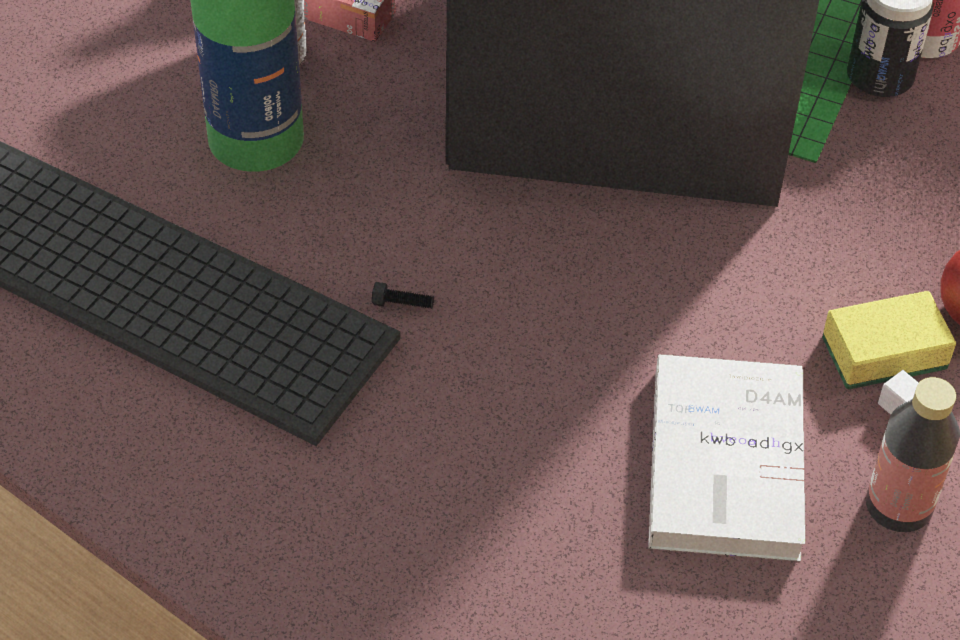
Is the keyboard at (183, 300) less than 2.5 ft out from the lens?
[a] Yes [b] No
[b]
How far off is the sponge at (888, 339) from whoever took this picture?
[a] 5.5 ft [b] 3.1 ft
[a]
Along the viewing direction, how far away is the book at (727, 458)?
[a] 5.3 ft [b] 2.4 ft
[a]
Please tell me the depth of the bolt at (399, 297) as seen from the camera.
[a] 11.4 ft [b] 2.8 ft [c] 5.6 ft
[c]
